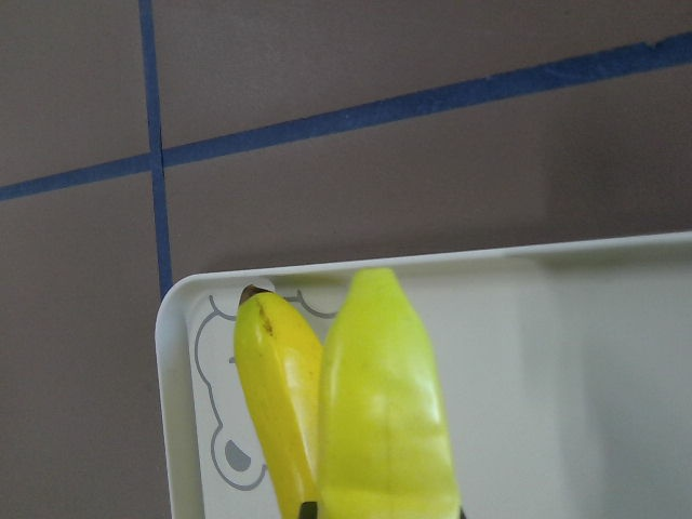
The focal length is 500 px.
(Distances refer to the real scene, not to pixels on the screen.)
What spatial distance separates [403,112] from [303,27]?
66 millimetres

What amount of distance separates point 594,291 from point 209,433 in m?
0.20

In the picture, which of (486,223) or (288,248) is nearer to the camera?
(486,223)

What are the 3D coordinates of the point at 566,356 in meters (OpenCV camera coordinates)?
(0.079, 0.034, 0.180)

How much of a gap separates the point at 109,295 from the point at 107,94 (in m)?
0.12

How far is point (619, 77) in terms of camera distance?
17.0cm

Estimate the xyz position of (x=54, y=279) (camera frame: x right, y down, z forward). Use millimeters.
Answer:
(-191, 11, 328)

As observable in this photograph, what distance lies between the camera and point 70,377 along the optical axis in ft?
1.06

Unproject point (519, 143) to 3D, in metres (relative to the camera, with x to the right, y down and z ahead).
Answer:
(0.064, -0.044, 0.186)

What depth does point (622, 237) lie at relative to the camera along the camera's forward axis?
0.17 m

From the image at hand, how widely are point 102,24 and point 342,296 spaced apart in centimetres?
22.3

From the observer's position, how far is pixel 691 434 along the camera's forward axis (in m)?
0.16

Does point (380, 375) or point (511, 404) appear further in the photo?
point (511, 404)

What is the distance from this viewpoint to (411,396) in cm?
11.8

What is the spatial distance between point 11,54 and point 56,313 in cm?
18.1

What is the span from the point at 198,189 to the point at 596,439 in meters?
0.21

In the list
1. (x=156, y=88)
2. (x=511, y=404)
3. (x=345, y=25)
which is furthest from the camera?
(x=156, y=88)

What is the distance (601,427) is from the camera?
0.575 feet

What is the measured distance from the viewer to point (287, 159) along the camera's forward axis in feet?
0.78

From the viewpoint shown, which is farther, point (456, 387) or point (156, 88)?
point (156, 88)

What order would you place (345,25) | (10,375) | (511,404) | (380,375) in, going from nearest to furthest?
1. (380,375)
2. (511,404)
3. (345,25)
4. (10,375)

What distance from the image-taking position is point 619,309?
0.17 metres

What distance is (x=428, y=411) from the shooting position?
0.12 m
